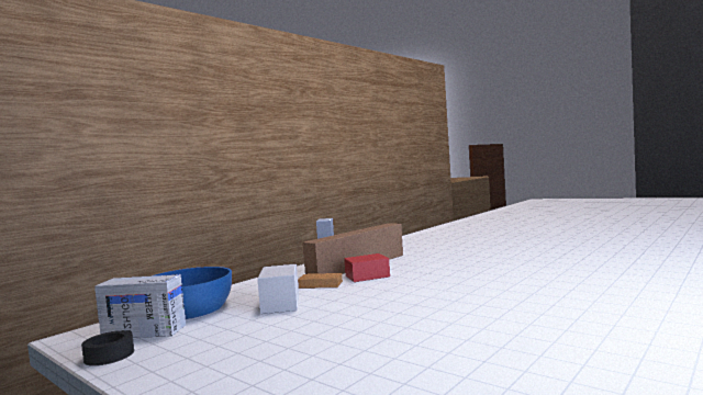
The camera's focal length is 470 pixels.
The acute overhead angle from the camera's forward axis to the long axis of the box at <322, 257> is 45°.
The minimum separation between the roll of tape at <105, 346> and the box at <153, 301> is 27 mm.
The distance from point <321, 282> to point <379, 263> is 98 mm.
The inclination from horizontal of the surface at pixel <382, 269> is 90°.
